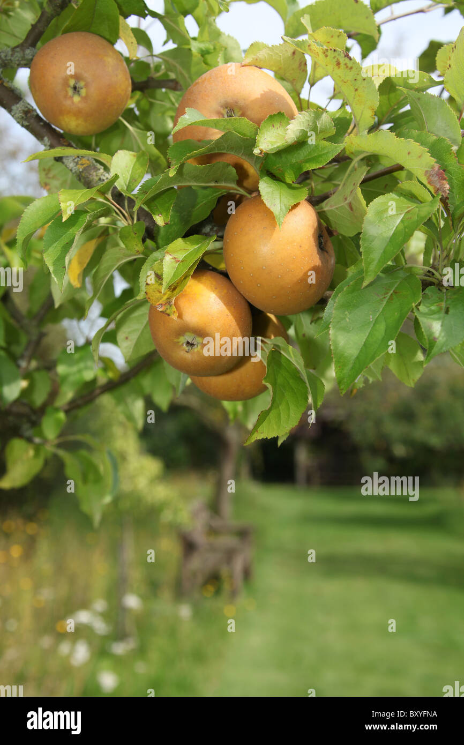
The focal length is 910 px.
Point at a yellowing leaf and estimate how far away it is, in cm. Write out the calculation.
Pixel: (345, 79)
Opposite edges: (286, 36), (374, 117)
Apparent size = sqrt((374 - 286)^2 + (117 - 36)^2) = 120 px
Real size ≈ 7.3 cm
Distance = focal length * real size / apparent size = 910 * 7.3 / 120 = 55.4 cm
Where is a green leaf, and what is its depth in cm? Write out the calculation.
Pixel: (368, 321)
Opposite edges: (336, 376), (403, 270)
Apparent size = sqrt((403 - 336)^2 + (376 - 270)^2) = 125 px
Real size ≈ 7.1 cm
Distance = focal length * real size / apparent size = 910 * 7.1 / 125 = 51.7 cm
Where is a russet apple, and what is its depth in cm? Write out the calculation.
Pixel: (232, 102)
Opposite edges: (196, 163), (259, 69)
Apparent size = sqrt((259 - 196)^2 + (163 - 69)^2) = 113 px
Real size ≈ 7.4 cm
Distance = focal length * real size / apparent size = 910 * 7.4 / 113 = 59.6 cm
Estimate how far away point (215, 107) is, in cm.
59.5
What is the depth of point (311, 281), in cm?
56.8
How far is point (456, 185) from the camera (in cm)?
53.6
